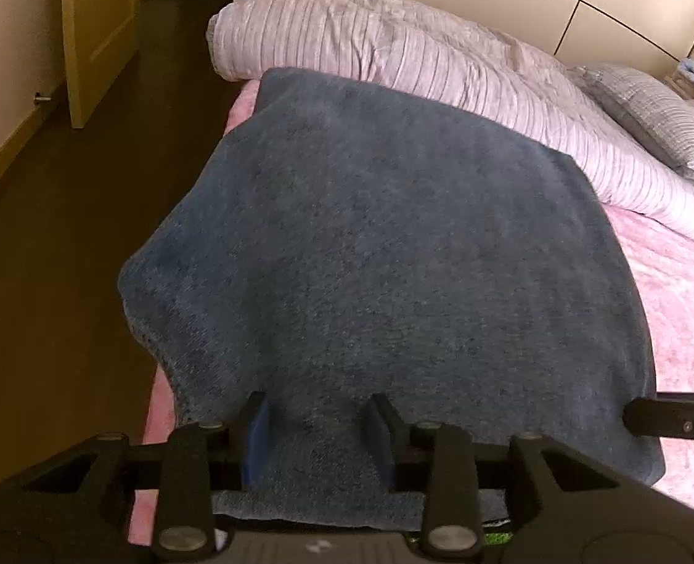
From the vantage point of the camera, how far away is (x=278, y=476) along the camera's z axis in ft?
0.432

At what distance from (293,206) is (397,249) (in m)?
0.048

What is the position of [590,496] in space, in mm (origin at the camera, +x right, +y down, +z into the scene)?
(42, 36, 65)

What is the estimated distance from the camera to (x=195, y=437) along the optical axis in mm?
92

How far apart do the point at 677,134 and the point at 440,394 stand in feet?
3.370

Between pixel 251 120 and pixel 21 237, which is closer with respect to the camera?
pixel 251 120

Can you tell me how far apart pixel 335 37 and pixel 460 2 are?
5.109 feet

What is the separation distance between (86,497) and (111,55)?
6.241 feet

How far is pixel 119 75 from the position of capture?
1.617m

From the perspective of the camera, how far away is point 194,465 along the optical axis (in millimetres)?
80

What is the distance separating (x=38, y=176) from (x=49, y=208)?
0.171 metres

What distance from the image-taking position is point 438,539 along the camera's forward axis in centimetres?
6.0

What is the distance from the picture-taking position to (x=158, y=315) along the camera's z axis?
0.500ft

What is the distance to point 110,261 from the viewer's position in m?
1.042

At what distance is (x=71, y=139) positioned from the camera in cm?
129.9

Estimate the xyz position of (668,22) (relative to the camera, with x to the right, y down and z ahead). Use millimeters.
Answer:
(1734, -1391, 1736)

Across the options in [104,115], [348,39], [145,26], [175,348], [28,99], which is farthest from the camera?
[145,26]

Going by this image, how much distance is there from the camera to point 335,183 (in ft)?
0.685

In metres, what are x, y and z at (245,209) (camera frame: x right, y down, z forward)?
(-0.042, -0.030, 0.190)

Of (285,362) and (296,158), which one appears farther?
(296,158)

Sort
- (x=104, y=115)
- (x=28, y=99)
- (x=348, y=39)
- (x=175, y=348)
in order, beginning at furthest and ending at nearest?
(x=104, y=115), (x=28, y=99), (x=348, y=39), (x=175, y=348)

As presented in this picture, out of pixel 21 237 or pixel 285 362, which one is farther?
pixel 21 237

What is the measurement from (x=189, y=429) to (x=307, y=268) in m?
0.094
